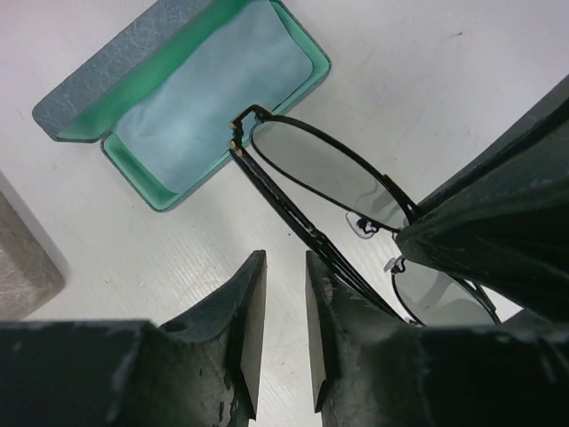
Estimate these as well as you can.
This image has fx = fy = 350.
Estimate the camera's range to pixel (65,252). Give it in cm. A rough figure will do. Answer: It's roughly 25 cm from the lens.
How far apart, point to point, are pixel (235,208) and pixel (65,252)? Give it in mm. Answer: About 127 mm.
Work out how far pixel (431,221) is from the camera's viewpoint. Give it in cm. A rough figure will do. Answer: Its depth is about 9 cm.
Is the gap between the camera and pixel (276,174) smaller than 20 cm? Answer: nope
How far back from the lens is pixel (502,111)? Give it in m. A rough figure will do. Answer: It's roughly 0.26 m from the lens.
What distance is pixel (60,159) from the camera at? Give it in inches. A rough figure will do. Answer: Roughly 10 in from the viewpoint.
